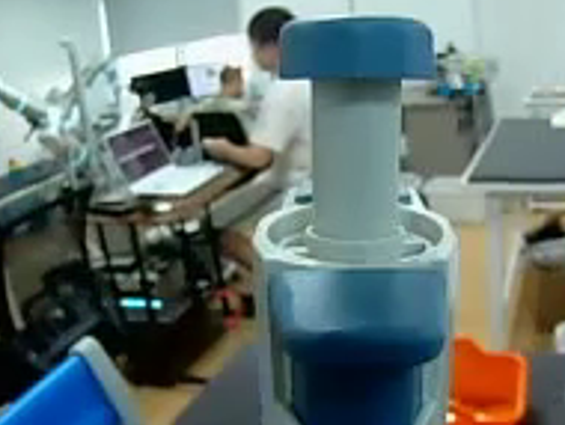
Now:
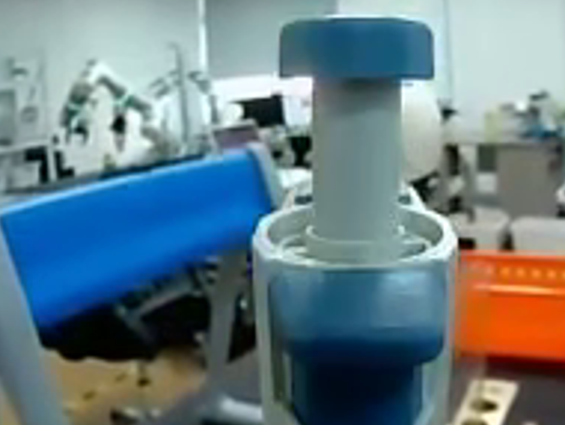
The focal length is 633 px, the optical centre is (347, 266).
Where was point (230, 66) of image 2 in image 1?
[133, 40]
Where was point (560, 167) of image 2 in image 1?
[470, 126]
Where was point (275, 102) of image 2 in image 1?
[180, 74]
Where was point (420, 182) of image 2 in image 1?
hidden
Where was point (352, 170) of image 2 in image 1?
moved
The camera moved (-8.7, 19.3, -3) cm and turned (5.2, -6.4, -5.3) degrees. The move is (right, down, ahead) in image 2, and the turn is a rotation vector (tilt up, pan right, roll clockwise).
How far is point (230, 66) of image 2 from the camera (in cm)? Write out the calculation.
Same point in image 1: (133, 40)
Lens distortion: too large to triangulate
Estimated depth ≈ 641.5 cm
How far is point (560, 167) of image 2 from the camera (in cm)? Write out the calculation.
Same point in image 1: (470, 126)
Lens distortion: too large to triangulate
Estimated depth ≈ 408.3 cm
